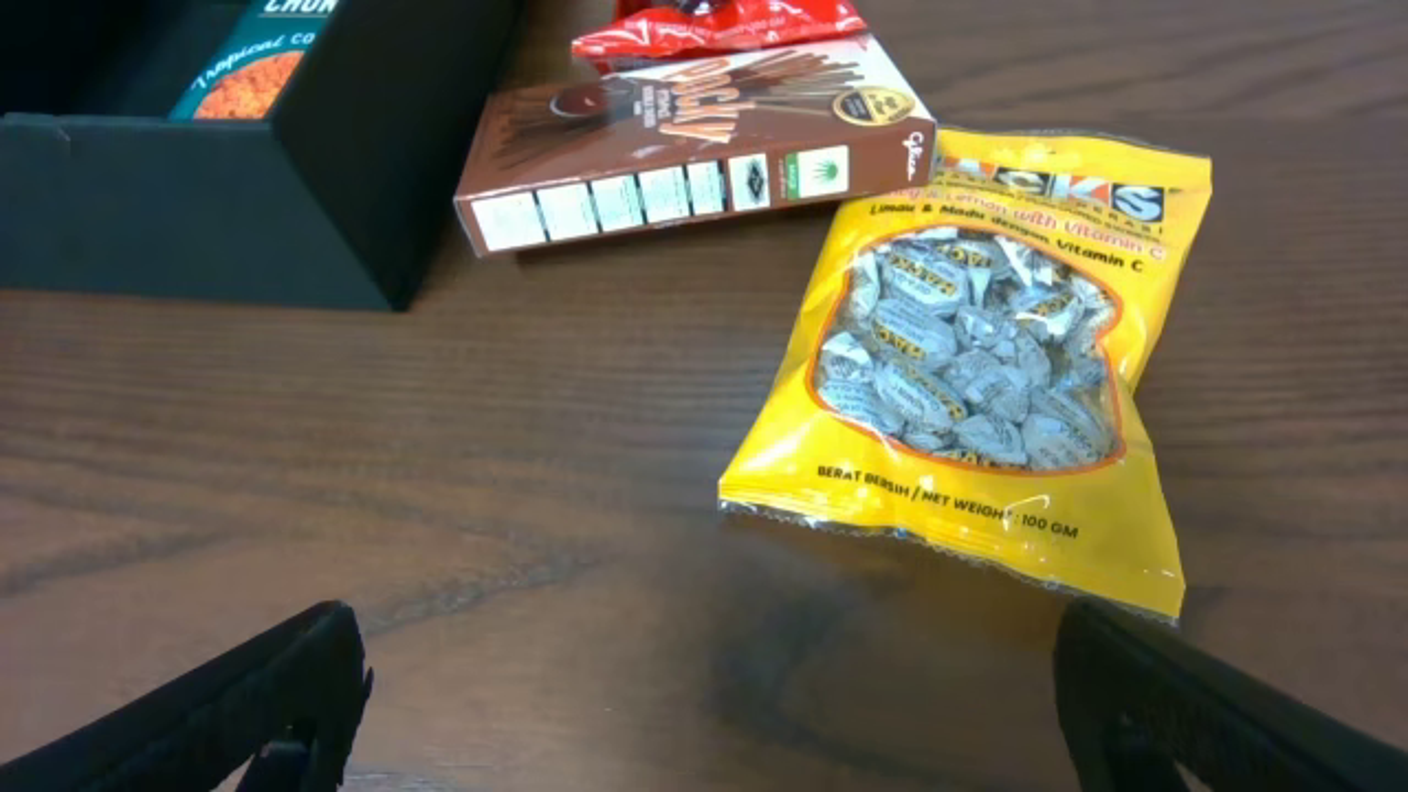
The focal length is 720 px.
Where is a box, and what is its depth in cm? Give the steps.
Position in the image: (711, 139)
Opposite edges: (463, 177), (922, 106)
Span in pixels = sqrt((922 - 463)^2 + (177 - 106)^2) = 464 px
Actual span ≈ 14.3 cm
Distance from the camera = focal length * actual span / span in pixels = 720 * 14.3 / 464 = 22.2 cm
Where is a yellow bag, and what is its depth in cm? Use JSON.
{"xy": [951, 436], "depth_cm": 17.7}
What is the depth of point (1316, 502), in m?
0.190
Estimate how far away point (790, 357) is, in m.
0.206
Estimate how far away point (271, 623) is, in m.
0.190
